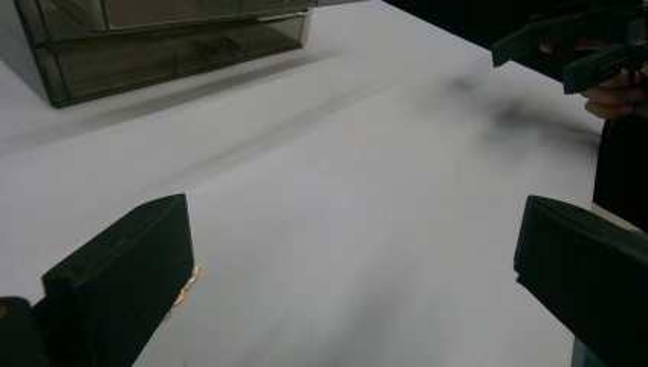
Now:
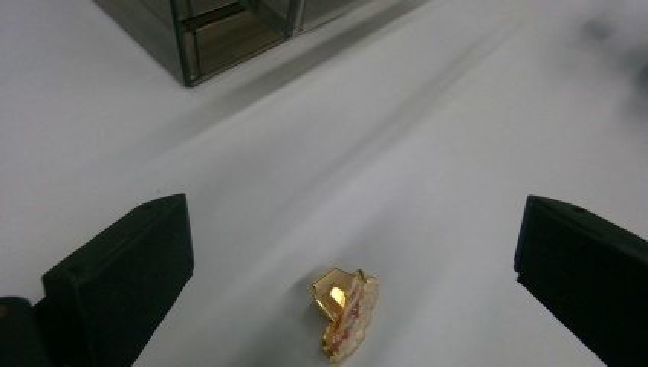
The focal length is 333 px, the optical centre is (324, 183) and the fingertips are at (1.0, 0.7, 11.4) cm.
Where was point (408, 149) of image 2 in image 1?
[269, 161]
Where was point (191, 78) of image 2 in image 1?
[58, 100]
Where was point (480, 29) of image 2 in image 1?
[361, 81]
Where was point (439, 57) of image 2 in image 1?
[318, 97]
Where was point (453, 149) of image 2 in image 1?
[314, 163]
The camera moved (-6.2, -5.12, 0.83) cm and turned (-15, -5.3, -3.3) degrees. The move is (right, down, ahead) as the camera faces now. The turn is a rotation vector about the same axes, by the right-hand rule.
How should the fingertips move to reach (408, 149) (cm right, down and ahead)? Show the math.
Same point in image 1: (269, 161)
Lens distortion: small
Without the rotation = (269, 161) rotated by (15, 5.3, 3.3) degrees = (302, 68)
Disparity in x = 302 − 408 = -106 px
Pixels from centre = 302 − 324 = -22 px
Depth = (focal length × move right − pixels from centre × move ahead) ÷ disparity = (333 × (-6.2) − (-22) × 0.83) ÷ (-106) = (-2064.6 − (-18.26)) ÷ (-106) = -2046.34 ÷ (-106) = 19.3 cm
Right of the camera = (x − centre x) × depth ÷ focal length = (408 − 324) × 19.3 ÷ 333 = 4.9 cm
Down from the camera = (y − centre y) × depth ÷ focal length = (149 − 183) × 19.3 ÷ 333 = -2.0 cm
Offset = (right, down, depth) − fingertips = (4.9, -2.0, 19.3) − (1.0, 0.7, 11.4) = (3.9, -2.7, 7.9) cm
Between the fingers? no
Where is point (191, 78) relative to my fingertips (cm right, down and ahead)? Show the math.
Same point in image 1: (58, 100)
Lens distortion: small
Without the rotation = (58, 100) rotated by (15, 5.3, 3.3) degrees = (88, -7)
Disparity in x = 88 − 191 = -103 px
Pixels from centre = 88 − 324 = -236 px
Depth = (focal length × move right − pixels from centre × move ahead) ÷ disparity = (333 × (-6.2) − (-236) × 0.83) ÷ (-103) = (-2064.6 − (-195.88)) ÷ (-103) = -1868.72 ÷ (-103) = 18.1 cm
Right of the camera = (x − centre x) × depth ÷ focal length = (191 − 324) × 18.1 ÷ 333 = -7.2 cm
Down from the camera = (y − centre y) × depth ÷ focal length = (78 − 183) × 18.1 ÷ 333 = -5.7 cm
Offset = (right, down, depth) − fingertips = (-7.2, -5.7, 18.1) − (1.0, 0.7, 11.4) = (-8.2, -6.4, 6.7) cm
Between the fingers? no
